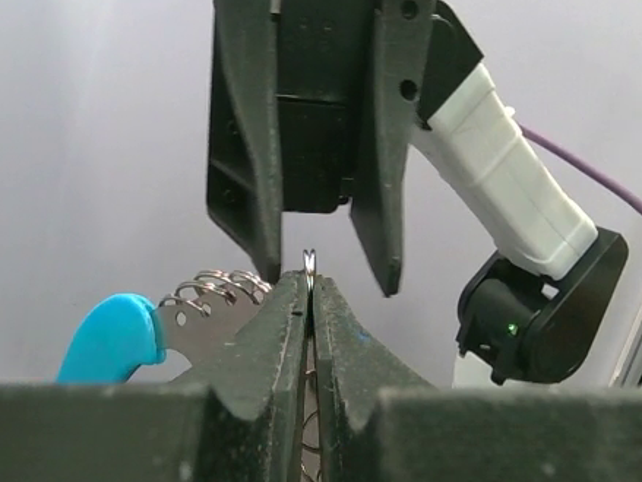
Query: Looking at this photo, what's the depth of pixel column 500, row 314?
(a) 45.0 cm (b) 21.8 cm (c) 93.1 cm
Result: (a) 45.0 cm
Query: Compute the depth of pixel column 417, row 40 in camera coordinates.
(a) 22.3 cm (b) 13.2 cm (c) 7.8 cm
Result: (a) 22.3 cm
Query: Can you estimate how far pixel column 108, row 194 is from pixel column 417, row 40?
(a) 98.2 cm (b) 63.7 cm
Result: (b) 63.7 cm
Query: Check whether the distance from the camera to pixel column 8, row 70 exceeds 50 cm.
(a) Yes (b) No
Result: (a) Yes
